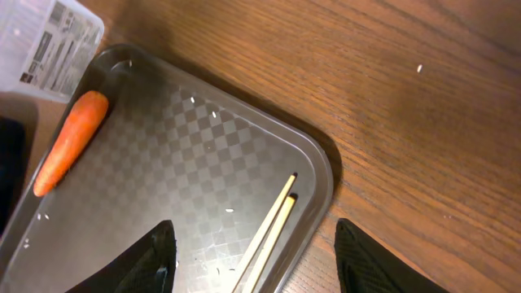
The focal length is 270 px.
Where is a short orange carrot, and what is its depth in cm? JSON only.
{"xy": [87, 113], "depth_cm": 28.1}
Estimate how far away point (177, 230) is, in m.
0.26
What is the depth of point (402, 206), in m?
0.21
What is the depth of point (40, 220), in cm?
31.5
